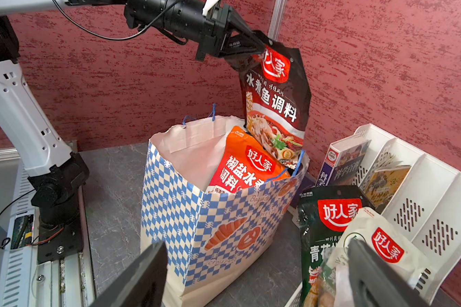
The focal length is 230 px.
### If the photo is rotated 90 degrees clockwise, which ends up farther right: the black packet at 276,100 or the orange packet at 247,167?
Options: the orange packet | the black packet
the black packet

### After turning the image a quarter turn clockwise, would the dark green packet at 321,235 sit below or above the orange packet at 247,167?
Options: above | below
below

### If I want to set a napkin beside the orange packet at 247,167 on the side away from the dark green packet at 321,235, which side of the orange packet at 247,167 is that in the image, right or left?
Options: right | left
left

